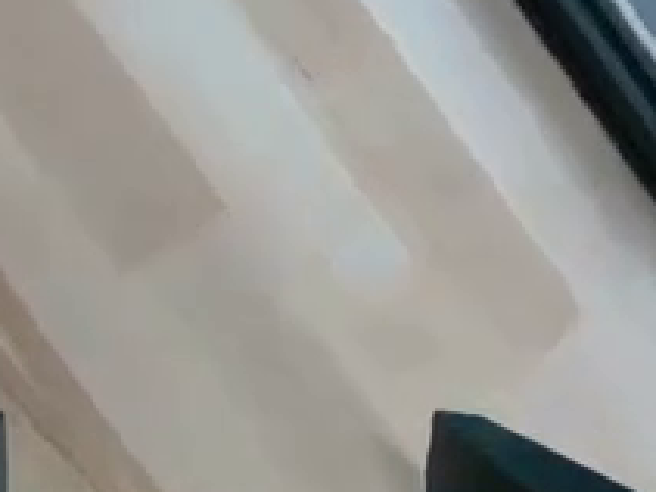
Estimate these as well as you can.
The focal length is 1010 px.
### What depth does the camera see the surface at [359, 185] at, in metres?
around 0.362 m

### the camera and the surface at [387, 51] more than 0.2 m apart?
yes

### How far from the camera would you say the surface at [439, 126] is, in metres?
around 0.379 m

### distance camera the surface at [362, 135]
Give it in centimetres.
around 36.6 cm

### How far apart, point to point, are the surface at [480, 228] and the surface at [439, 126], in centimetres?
around 4.0 cm

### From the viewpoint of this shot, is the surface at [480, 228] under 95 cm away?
yes

